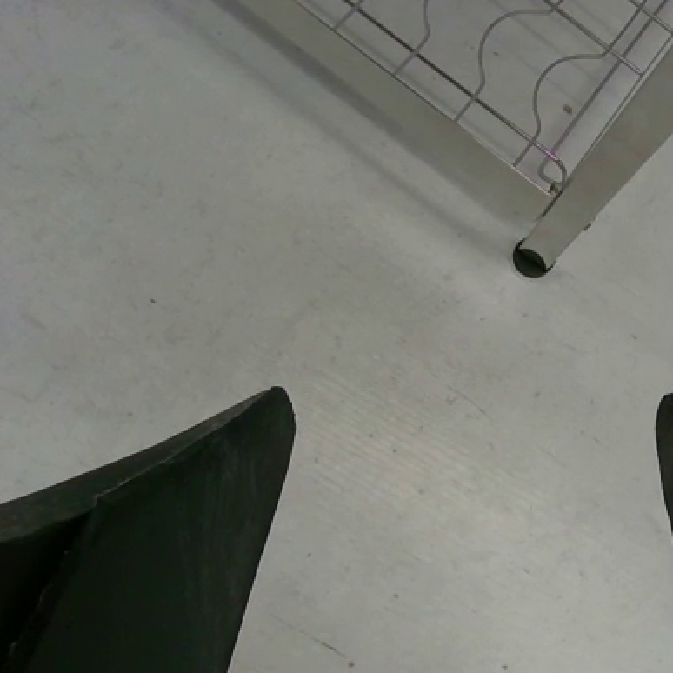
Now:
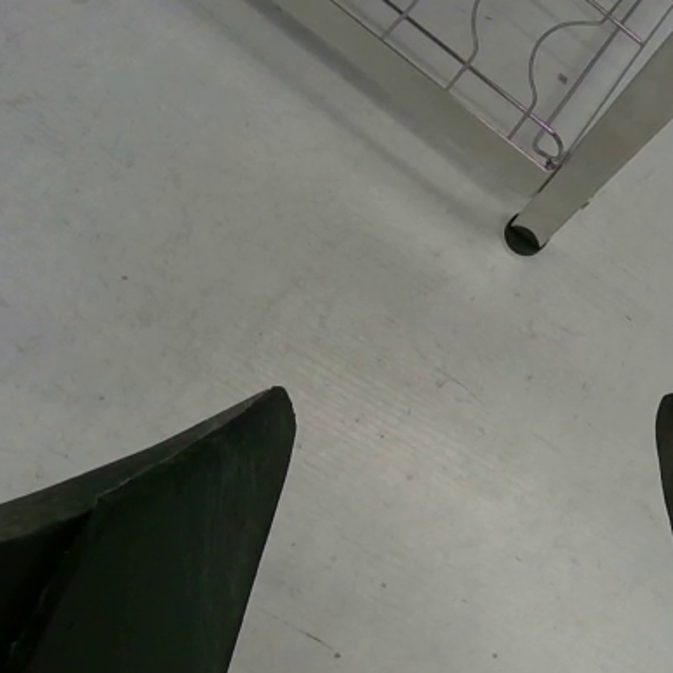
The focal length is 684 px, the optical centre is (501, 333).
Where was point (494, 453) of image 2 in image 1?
[503, 467]
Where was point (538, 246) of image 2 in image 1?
[545, 268]
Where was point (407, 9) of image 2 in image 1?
[418, 47]
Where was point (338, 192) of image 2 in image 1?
[353, 218]
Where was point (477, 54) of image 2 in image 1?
[484, 87]
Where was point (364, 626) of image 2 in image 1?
[377, 636]
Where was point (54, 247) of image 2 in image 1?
[88, 273]
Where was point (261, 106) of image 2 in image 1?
[281, 140]
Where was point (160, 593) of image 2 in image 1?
on the gripper
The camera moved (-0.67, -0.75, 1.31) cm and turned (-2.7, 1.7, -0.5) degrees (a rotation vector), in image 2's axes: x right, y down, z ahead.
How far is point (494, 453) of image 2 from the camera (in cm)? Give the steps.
Match in image 1: (503, 467)
Lens distortion: small
With the camera's turn undone = (503, 467) rotated by (2.7, -1.7, 0.5) degrees = (482, 434)
Shift in y = 434 - 453 = -19 px
Pixels from centre = 434 - 333 = 101 px
Depth = (focal length × move down - pixels from centre × move ahead) / shift = (684 × (-0.75) - 101 × 1.31) / (-19) = (-513 - 132.31) / (-19) = -645.31 / (-19) = 34.0 cm
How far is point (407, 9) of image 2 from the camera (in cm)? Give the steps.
Match in image 1: (418, 47)
Lens distortion: small
With the camera's turn undone = (418, 47) rotated by (2.7, -1.7, 0.5) degrees = (398, 6)
Shift in x = 398 - 407 = -9 px, too small to triangulate
Estimated depth ≈ 38.1 cm
